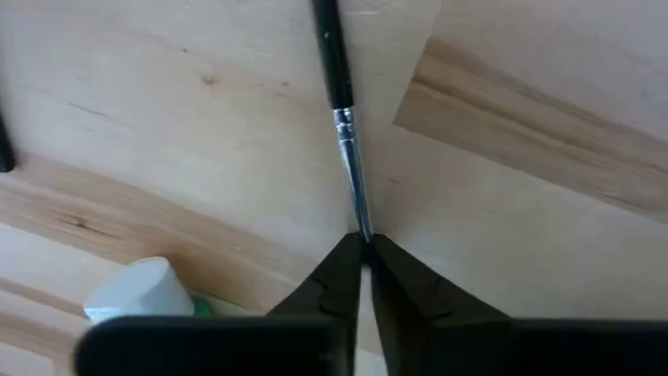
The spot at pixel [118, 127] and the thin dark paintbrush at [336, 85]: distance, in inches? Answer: about 2.9 in
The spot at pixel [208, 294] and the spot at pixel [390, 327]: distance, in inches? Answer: about 3.5 in
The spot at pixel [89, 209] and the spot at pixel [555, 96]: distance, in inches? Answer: about 6.1 in
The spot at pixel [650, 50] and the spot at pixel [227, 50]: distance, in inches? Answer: about 4.0 in
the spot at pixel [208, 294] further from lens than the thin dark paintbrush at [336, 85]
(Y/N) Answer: Y
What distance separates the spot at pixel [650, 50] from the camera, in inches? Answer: about 3.0 in
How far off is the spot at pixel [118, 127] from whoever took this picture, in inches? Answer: about 4.2 in
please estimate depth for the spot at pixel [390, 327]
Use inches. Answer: about 3.2 in
